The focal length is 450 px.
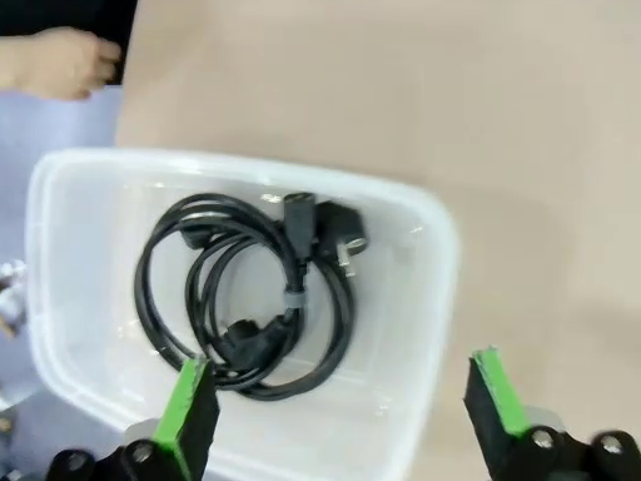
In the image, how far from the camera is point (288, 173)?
0.251 metres

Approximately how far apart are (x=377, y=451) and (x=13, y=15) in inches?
23.05

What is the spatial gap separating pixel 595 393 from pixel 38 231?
19.17 inches

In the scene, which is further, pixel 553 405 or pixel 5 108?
pixel 5 108

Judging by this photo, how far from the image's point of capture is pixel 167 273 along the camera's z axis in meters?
0.407

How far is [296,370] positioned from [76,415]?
190.0 centimetres

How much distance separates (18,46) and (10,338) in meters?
2.036

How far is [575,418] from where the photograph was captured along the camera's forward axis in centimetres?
32.2

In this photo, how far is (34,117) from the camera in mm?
1653

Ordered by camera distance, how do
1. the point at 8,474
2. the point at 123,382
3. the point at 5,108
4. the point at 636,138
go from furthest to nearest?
the point at 8,474
the point at 5,108
the point at 123,382
the point at 636,138

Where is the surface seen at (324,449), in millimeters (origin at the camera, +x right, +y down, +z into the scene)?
(2, 158, 320)

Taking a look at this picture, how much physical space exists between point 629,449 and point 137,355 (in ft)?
1.403

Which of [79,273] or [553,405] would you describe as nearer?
[553,405]

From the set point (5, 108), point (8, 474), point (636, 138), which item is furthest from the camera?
point (8, 474)

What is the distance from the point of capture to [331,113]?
356mm

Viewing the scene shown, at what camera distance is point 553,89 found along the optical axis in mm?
301

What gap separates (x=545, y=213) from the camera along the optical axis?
31.5 centimetres

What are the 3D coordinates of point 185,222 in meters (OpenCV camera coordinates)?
(-0.102, -0.014, 0.335)

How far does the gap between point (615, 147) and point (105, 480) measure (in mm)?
366

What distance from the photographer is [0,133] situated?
68.74 inches

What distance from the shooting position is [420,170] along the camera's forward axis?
1.117 ft

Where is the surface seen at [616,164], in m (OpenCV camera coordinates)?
(0.226, -0.060, 0.293)

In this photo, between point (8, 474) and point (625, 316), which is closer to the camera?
point (625, 316)
